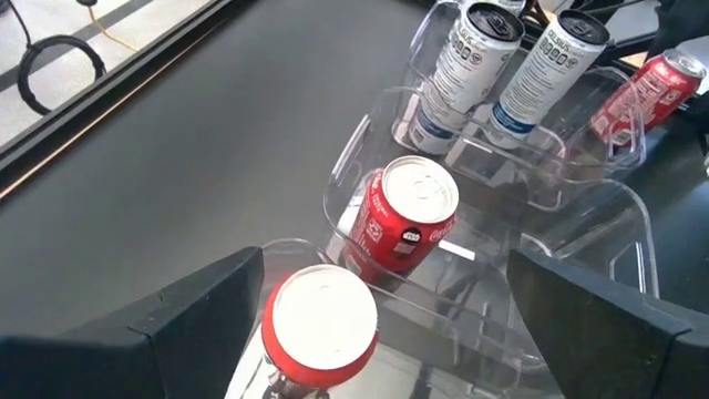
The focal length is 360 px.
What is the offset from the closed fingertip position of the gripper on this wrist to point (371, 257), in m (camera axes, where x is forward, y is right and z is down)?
(0.154, 0.000, 0.021)

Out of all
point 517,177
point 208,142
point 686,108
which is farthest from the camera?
point 686,108

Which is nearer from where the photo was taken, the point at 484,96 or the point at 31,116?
the point at 484,96

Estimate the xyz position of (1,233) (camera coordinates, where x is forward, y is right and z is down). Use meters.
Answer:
(0.297, -0.297, 0.026)

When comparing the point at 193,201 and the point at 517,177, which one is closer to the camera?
the point at 193,201

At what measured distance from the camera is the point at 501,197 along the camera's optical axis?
420 mm

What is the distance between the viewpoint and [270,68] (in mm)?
466

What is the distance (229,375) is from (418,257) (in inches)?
7.34

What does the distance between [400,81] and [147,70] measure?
1.035ft

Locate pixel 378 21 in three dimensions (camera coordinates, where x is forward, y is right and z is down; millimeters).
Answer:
(569, 33, -289)

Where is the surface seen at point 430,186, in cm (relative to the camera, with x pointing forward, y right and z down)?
(24.6, 5.0, -1.1)

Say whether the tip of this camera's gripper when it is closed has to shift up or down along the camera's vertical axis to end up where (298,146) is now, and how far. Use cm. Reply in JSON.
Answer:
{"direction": "up", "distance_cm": 8.2}

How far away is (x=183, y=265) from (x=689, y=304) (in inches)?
20.95

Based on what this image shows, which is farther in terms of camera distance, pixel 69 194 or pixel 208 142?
pixel 208 142

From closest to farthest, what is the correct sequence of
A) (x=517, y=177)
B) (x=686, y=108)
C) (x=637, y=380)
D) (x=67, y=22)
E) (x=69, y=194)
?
(x=637, y=380), (x=69, y=194), (x=517, y=177), (x=686, y=108), (x=67, y=22)

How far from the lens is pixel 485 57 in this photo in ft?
1.035

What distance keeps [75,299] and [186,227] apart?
0.322 ft

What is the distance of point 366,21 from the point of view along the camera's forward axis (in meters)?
0.563

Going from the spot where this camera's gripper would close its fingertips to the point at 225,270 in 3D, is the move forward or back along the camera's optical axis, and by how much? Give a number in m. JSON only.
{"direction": "back", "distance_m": 0.025}

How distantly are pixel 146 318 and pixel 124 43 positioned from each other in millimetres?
1919

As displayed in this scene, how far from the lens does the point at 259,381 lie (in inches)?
10.87

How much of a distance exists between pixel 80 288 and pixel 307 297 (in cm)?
22.1

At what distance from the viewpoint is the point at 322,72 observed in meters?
0.480

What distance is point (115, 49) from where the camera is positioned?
152.6 centimetres

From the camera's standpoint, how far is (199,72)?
43.7cm

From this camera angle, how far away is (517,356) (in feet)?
1.065

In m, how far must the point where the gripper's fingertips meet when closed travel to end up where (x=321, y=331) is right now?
0.092
